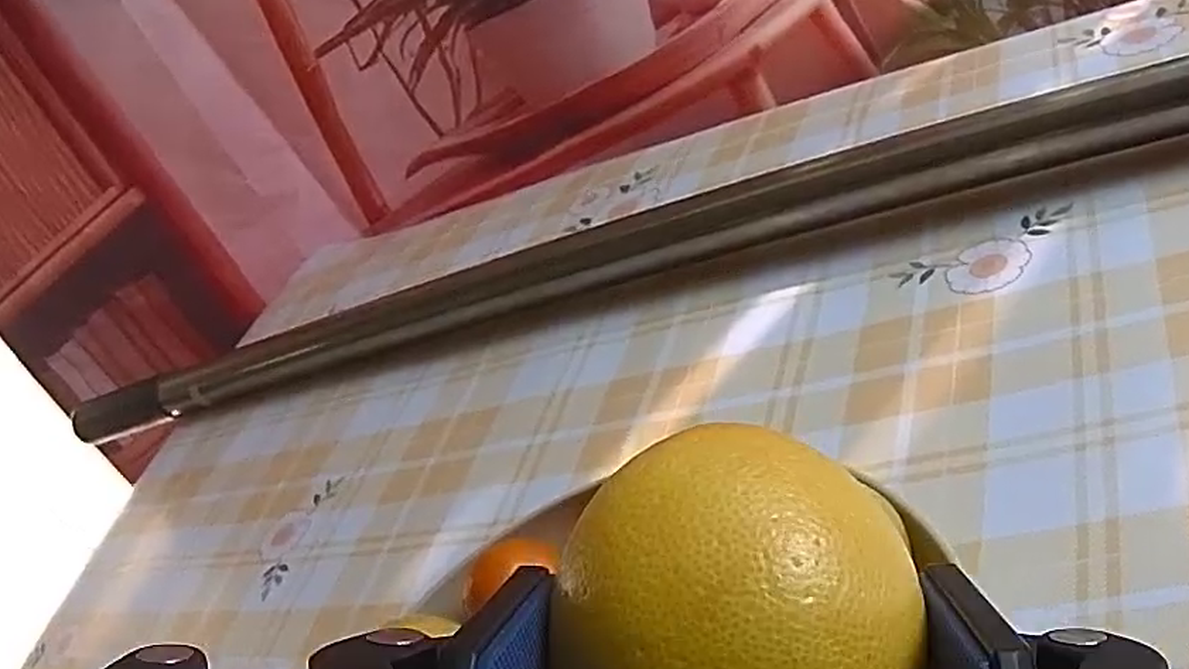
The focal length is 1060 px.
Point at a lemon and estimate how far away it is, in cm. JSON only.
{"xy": [734, 600], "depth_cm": 11.3}
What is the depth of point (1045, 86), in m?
0.446
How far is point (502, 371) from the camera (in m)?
0.465
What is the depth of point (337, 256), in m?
0.718
